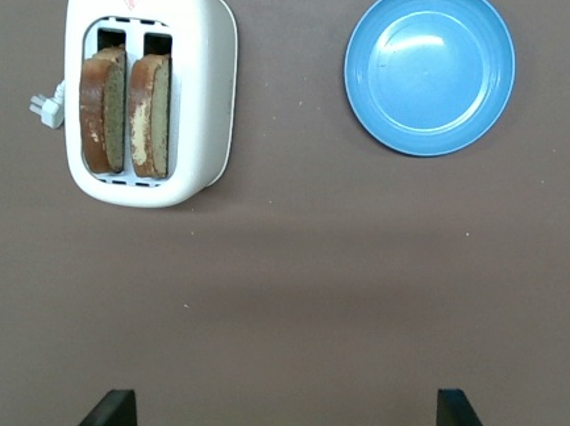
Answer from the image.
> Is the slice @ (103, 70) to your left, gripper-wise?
yes
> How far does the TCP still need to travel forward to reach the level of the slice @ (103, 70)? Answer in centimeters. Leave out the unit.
26.3
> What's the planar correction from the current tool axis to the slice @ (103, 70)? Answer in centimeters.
left by 16.7, up by 15.1
